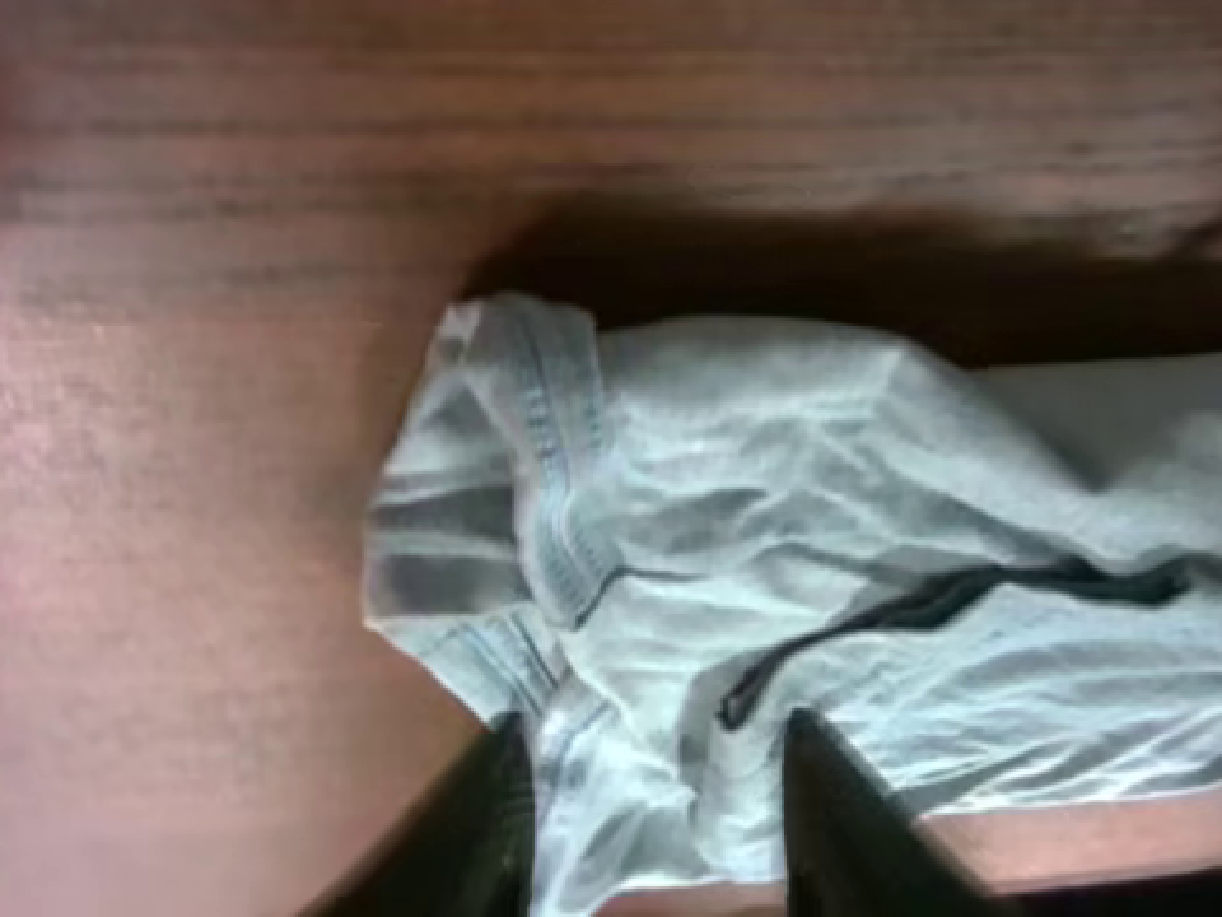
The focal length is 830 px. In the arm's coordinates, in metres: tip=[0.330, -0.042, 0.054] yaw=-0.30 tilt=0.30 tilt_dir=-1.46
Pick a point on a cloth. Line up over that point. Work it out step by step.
Cloth: pixel (698, 500)
Spot straight below the gripper: (623, 484)
Gap right in the picture ≈ 0.013 m
Gap up in the picture ≈ -0.007 m
Picture right, in the arm's axes = (cos(yaw), sin(yaw)) = (cos(-0.30), sin(-0.30)) = (0.955, -0.296)
Picture up, in the arm's axes = (-sin(yaw), cos(yaw)) = (0.296, 0.955)
Move = gap right × picture right + gap up × picture up = 0.013 × (0.955, -0.296) + (-0.007) × (0.296, 0.955) = (0.010, -0.011) m
Goal = tip + move = (0.330, -0.042) + (0.010, -0.011) = (0.340, -0.053) m
Length of the move = √(0.010² + (-0.011)²) = 0.015 m
Lined up before the move (within 0.02 m)? 0.015 < 0.02, so yes
